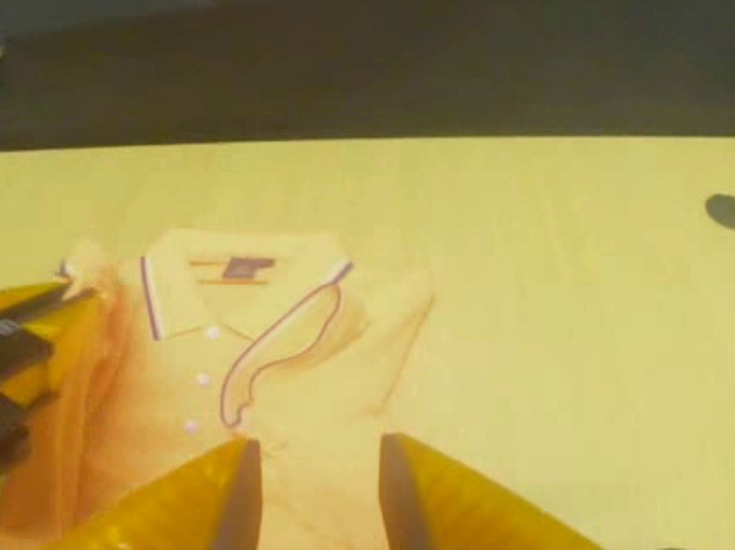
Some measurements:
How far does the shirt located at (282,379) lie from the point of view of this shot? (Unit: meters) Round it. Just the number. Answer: 0.38
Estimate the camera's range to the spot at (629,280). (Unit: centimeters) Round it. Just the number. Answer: 44
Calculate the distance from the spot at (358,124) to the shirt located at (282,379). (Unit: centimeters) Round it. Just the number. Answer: 36
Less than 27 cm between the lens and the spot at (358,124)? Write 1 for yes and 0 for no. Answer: 0
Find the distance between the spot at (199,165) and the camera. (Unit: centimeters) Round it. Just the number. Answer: 61
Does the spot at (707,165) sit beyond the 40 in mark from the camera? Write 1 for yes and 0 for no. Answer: 0
